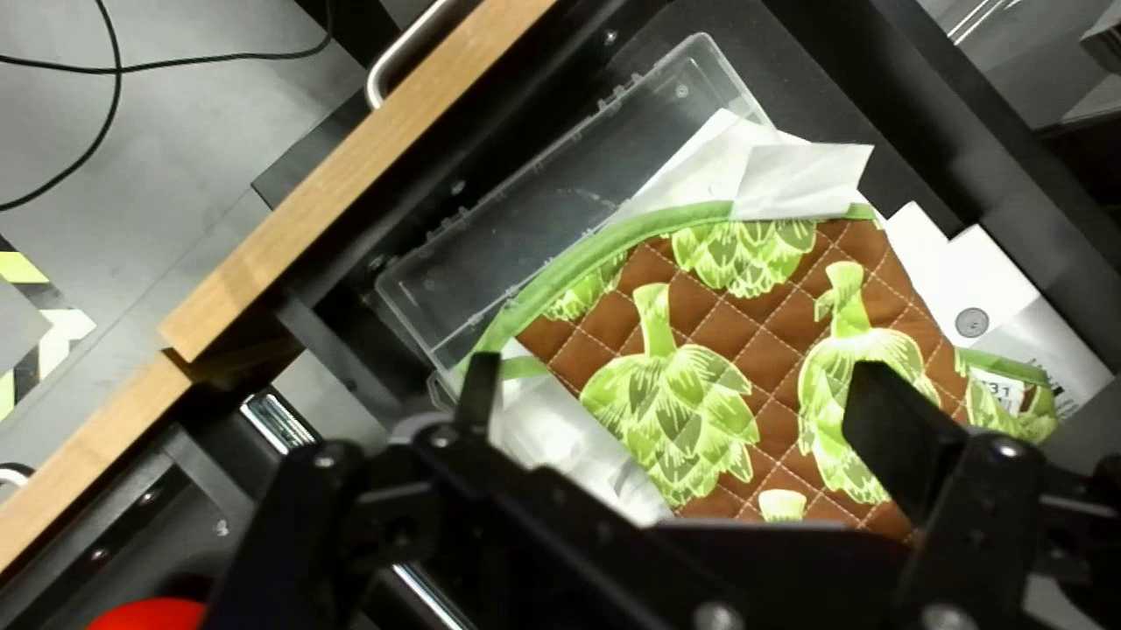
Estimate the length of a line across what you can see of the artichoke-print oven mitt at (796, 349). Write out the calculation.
Physical span ~ 13.6 cm
Opposite edges: (661, 492), (890, 250)
Span in pixels = sqrt((890 - 661)**2 + (492 - 250)**2) = 333 px
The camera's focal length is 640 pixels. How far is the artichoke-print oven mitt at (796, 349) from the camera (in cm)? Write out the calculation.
Depth = focal length * physical span / span in pixels = 640 * 13.6 / 333 = 26.1 cm
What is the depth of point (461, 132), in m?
0.258
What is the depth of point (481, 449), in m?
0.112
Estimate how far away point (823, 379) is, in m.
0.261
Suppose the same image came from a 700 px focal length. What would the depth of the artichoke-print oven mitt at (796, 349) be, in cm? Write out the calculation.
Depth = focal length * physical span / span in pixels = 700 * 13.6 / 333 = 28.6 cm
